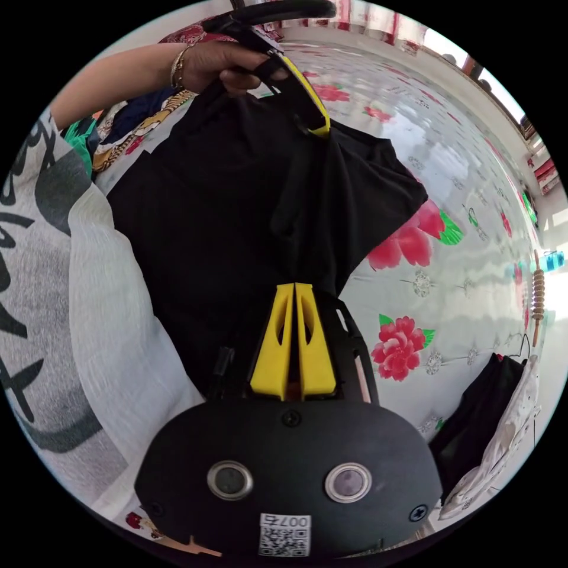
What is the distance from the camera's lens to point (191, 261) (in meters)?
0.200

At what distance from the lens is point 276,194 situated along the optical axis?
0.647 feet

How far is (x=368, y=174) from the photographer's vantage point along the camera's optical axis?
0.188 m

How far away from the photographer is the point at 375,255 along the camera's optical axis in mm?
195

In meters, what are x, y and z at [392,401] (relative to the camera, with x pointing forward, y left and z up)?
(0.174, -0.154, -0.156)

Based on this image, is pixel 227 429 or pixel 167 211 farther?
pixel 167 211

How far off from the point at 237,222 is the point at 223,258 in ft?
0.168

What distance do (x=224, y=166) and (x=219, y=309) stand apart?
0.718 feet

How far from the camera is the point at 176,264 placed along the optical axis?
0.200 meters

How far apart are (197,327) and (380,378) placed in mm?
251

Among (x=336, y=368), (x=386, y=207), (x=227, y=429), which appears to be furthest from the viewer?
(x=386, y=207)

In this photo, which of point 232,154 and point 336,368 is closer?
point 336,368

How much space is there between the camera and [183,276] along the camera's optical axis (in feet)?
0.650

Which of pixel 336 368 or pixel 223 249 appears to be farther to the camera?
pixel 223 249

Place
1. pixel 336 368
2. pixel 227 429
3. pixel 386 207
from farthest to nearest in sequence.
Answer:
1. pixel 386 207
2. pixel 336 368
3. pixel 227 429

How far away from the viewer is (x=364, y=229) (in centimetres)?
19.0

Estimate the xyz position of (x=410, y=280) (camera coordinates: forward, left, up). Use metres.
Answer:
(0.189, -0.172, 0.014)

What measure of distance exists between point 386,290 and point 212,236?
0.785ft

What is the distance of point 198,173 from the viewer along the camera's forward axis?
20.9 cm

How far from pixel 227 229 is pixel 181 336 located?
6.25 inches

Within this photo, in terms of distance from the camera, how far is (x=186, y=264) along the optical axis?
0.656 ft

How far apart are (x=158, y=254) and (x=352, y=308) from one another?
0.282 m

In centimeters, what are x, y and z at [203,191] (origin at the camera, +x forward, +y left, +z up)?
(20.7, 12.3, 15.1)
